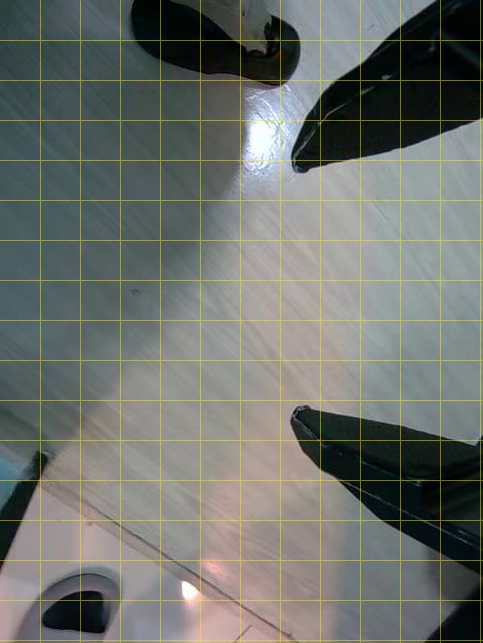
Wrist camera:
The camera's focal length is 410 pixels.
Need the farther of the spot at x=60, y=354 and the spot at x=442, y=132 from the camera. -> the spot at x=60, y=354
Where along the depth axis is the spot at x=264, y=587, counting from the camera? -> approximately 674 mm
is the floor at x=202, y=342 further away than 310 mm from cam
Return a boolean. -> true
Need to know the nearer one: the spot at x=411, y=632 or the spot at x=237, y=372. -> the spot at x=237, y=372
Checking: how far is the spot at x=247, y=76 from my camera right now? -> approximately 500 mm
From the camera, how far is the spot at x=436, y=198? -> approximately 591 mm
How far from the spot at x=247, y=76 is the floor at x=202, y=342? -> approximately 339 mm
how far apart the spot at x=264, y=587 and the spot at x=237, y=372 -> approximately 387 mm
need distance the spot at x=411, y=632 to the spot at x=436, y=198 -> approximately 838 mm
